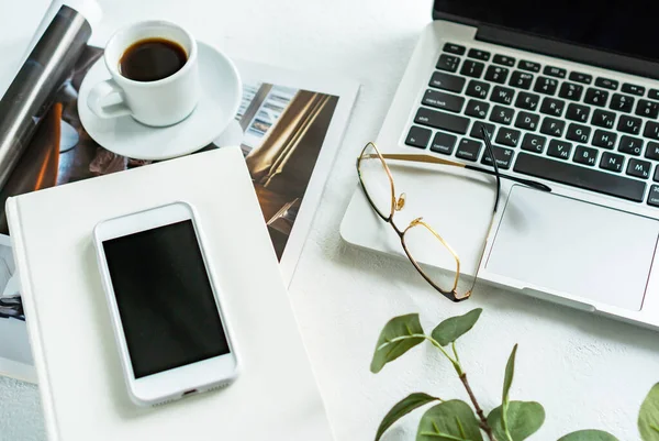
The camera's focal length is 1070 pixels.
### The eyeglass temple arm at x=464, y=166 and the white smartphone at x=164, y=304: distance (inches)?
roughly 8.9 in

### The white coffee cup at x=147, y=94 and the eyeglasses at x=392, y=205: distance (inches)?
roughly 7.1 in

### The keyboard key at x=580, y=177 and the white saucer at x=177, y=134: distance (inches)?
roughly 11.1 in

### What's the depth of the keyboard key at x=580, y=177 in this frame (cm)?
roughly 73.2 cm

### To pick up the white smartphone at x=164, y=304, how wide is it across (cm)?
roughly 6.8 cm

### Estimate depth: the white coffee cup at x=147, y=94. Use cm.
roughly 72.3 cm

